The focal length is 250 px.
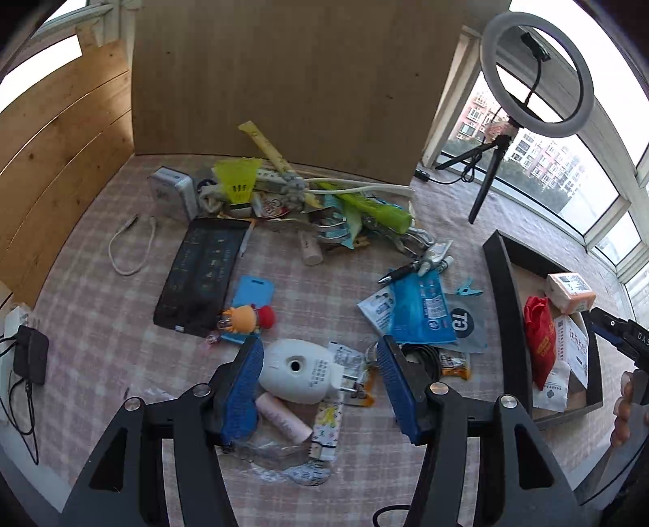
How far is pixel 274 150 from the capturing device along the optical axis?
328 mm

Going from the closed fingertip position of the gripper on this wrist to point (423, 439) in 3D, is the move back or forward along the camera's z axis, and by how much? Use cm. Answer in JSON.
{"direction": "back", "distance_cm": 7.0}

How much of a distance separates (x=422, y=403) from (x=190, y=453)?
0.233ft

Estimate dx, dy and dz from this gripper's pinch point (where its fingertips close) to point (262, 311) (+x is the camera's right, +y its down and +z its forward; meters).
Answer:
(-0.054, 0.000, 0.097)

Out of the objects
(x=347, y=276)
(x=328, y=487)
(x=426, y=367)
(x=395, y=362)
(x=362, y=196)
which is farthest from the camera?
(x=362, y=196)

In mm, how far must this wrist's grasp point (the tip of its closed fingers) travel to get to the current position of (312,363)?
60

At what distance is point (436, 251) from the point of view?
0.312m

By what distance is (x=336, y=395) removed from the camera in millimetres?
198

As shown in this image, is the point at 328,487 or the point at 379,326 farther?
the point at 379,326

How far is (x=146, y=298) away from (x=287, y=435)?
0.204m

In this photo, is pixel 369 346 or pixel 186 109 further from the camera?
pixel 186 109

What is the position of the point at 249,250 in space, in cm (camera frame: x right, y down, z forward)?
(-8.4, -2.9, 28.5)

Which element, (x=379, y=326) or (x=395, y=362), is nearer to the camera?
(x=395, y=362)

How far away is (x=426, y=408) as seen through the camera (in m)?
0.067

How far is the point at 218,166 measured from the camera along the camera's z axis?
0.262 m

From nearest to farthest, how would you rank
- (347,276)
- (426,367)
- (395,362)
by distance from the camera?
(395,362) → (426,367) → (347,276)

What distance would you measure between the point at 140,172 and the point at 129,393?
14.41 inches

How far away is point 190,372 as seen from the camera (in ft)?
0.656

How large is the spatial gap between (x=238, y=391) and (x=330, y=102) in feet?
1.267

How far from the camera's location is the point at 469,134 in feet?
1.443

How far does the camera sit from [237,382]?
0.080 meters

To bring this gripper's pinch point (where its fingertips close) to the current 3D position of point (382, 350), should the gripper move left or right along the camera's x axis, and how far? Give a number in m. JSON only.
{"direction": "right", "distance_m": 0.028}

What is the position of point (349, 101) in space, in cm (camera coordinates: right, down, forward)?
(4.3, -26.4, 30.9)

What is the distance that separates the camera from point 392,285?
283 mm

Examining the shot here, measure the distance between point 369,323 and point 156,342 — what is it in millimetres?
226

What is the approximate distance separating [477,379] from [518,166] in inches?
23.47

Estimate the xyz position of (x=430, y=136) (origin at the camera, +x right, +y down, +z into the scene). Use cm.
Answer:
(23.2, -29.2, 43.0)
